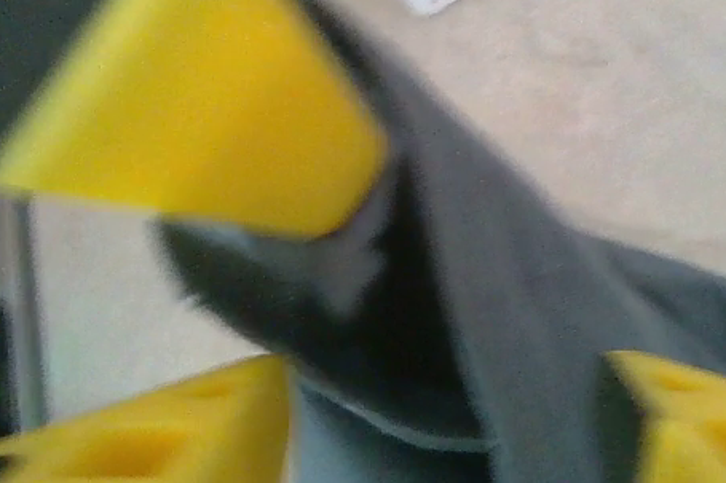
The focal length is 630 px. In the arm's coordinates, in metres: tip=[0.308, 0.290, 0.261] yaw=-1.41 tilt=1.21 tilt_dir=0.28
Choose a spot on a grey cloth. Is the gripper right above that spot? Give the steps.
Grey cloth: at (447, 324)
Spot straight below the gripper: (472, 422)
Error right in the image ≈ 0.001 m
Error up in the image ≈ 0.010 m
Image right, in the arm's axes = (cos(yaw), sin(yaw)) = (cos(-1.41), sin(-1.41)) = (0.160, -0.987)
Image up, in the arm's axes = (-sin(yaw), cos(yaw)) = (0.987, 0.160)
Move = error right × image right + error up × image up = 0.001 × (0.160, -0.987) + 0.010 × (0.987, 0.160) = (0.010, 0.001) m
Target = tip + move = (0.308, 0.290) + (0.010, 0.001) = (0.318, 0.291) m
Distance to move = √(0.010² + 0.001²) = 0.010 m
Lined up (within 0.02 m)? 0.010 < 0.02, so yes
